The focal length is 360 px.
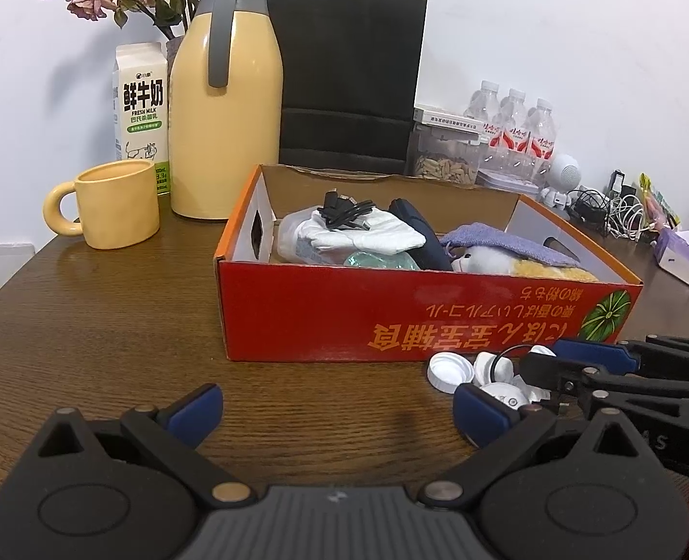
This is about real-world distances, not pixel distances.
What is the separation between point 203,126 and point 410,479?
372mm

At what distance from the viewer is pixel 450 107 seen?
59.8 centimetres

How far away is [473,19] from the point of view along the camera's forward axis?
50.7 centimetres

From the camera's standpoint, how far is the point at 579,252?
1.024ft

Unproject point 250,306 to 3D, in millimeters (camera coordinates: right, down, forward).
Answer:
(-51, 14, 191)

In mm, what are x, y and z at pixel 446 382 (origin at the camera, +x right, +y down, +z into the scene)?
(62, 61, 206)

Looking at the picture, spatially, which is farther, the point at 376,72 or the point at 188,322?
the point at 376,72

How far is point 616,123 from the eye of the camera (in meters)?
0.606

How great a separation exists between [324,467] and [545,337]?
183 mm

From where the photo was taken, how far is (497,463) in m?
0.066

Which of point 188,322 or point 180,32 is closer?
point 188,322

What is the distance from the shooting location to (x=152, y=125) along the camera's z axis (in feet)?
1.375

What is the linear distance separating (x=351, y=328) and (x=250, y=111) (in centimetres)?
28.0

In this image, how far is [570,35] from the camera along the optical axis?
1.668 feet

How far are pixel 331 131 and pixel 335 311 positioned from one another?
0.383 meters

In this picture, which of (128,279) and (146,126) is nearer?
(128,279)

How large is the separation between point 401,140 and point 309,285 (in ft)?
1.305

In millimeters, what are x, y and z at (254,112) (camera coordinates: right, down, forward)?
(-97, -185, 361)

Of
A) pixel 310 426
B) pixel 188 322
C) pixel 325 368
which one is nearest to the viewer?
pixel 310 426

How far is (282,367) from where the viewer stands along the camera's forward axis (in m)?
0.215

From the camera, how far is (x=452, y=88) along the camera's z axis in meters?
0.578

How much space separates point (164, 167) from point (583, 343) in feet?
1.747

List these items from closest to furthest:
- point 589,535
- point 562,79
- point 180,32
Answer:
1. point 589,535
2. point 180,32
3. point 562,79
